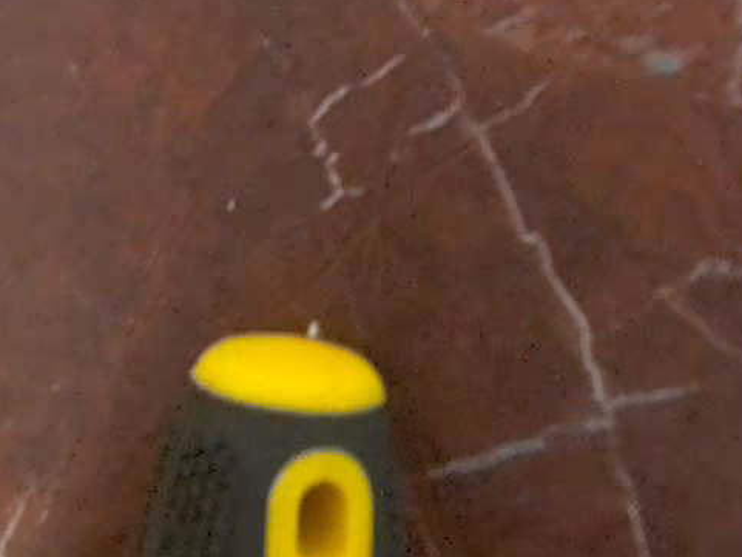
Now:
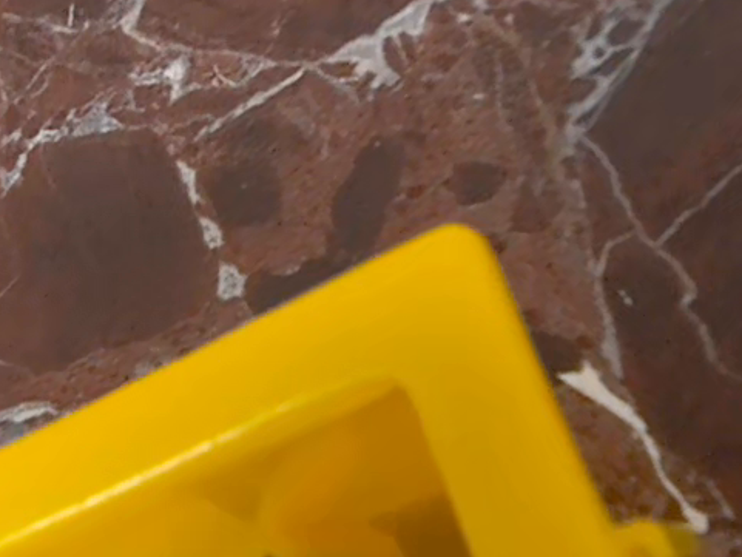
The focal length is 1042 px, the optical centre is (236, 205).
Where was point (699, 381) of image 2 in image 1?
out of view
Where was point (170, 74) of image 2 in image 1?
out of view
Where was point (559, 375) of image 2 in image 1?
out of view
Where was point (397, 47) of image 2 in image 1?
out of view
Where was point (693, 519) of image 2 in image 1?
out of view
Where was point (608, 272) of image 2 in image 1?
out of view
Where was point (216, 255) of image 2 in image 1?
out of view
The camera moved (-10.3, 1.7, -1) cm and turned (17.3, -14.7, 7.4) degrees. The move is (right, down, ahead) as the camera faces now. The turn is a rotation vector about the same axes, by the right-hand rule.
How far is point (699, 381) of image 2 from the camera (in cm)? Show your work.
In image 1: out of view, so can't triangulate
Depth by eye ≈ 14.7 cm
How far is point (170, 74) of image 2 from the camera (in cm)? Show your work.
In image 1: out of view, so can't triangulate
Depth by eye ≈ 19.9 cm
